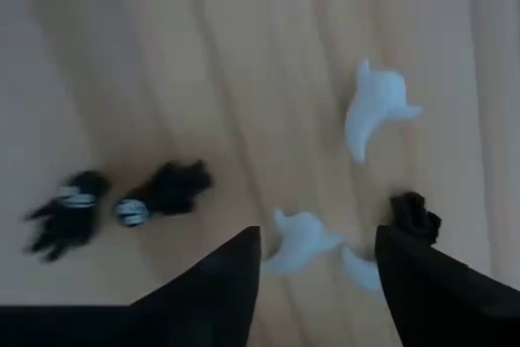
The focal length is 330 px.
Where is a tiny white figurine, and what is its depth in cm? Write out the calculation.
Location: (379, 106)
Edge pixels: (346, 126), (403, 77)
Size in pixels = √((403 − 346)² + (126 − 77)²) = 75 px
Physical size ≈ 2.6 cm
Distance = focal length × physical size / size in pixels = 330 × 2.6 / 75 = 11.4 cm
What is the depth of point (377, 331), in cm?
15.1
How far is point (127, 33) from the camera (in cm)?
10.8
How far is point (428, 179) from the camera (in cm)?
13.5
